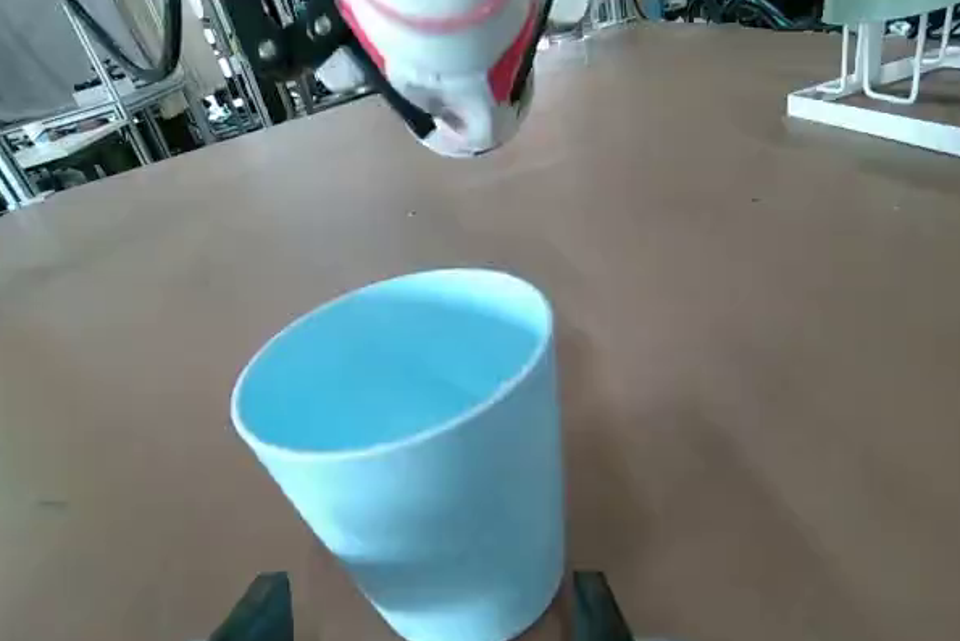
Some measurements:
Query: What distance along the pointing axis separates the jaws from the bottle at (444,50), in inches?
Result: 2.2 inches.
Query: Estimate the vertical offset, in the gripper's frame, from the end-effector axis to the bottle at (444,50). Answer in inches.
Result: 5.8 inches up.
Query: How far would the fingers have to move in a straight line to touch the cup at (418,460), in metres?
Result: 0.055 metres.
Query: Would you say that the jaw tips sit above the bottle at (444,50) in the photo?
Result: No.
